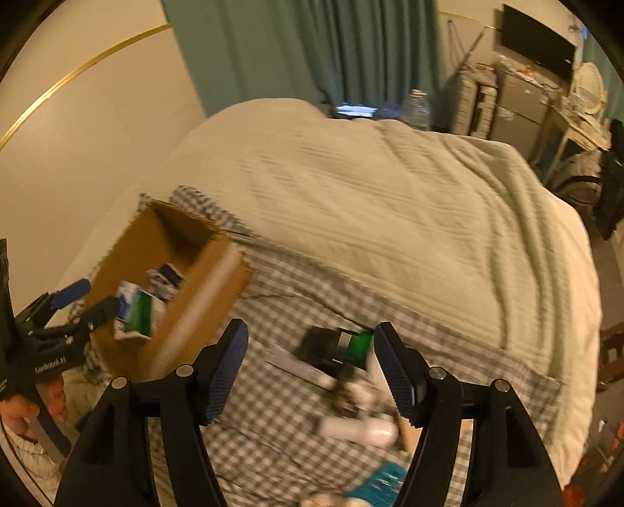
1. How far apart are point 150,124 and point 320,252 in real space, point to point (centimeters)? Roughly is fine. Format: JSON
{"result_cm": 67}
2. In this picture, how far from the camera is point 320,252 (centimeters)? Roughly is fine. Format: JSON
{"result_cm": 39}
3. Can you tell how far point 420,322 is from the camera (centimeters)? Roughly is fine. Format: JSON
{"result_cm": 31}
